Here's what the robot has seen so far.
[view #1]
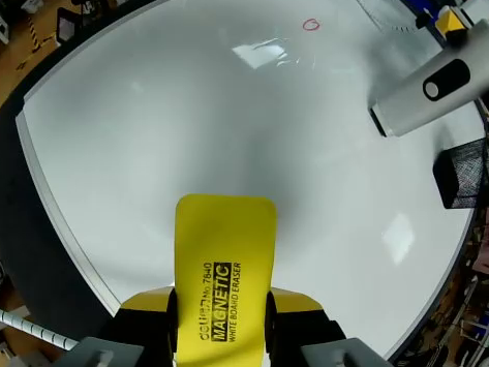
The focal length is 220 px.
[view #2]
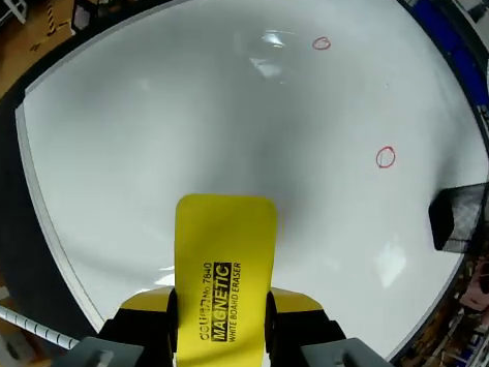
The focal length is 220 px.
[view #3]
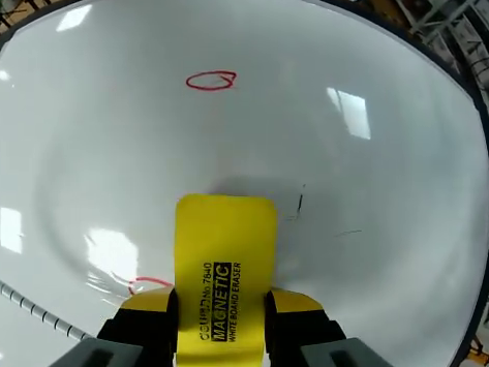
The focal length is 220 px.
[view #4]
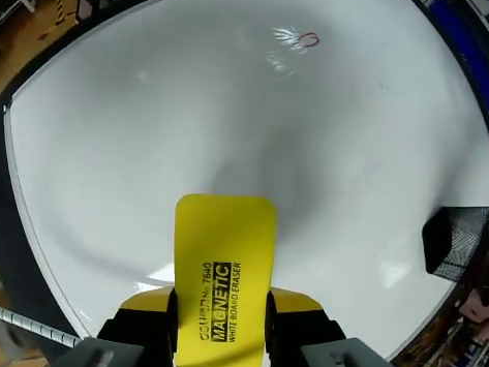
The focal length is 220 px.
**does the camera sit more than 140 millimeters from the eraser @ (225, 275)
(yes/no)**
no

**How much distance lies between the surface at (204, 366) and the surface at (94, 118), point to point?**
approx. 218 millimeters

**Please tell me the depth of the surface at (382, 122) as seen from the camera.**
approx. 203 millimeters

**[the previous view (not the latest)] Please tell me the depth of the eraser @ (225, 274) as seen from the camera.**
approx. 89 millimeters

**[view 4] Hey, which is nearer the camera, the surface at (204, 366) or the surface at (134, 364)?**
the surface at (134, 364)

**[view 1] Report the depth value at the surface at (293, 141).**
approx. 195 millimeters

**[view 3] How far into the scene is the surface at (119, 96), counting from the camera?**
approx. 141 millimeters

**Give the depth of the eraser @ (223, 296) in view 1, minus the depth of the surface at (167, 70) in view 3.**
-61 millimeters

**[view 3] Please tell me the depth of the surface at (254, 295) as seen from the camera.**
approx. 89 millimeters

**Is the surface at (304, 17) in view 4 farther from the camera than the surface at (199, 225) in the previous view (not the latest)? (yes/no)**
yes

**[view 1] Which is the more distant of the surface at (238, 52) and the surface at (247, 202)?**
the surface at (238, 52)

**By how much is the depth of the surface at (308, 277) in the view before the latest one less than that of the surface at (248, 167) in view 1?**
46 millimeters

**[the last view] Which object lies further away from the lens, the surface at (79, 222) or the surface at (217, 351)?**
the surface at (79, 222)

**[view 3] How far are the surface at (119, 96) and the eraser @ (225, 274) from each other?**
approx. 150 millimeters

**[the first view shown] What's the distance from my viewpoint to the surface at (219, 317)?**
approx. 86 millimeters

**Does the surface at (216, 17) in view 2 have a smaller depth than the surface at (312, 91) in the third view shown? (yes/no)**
no

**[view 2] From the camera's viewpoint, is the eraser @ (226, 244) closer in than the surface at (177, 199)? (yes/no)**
yes

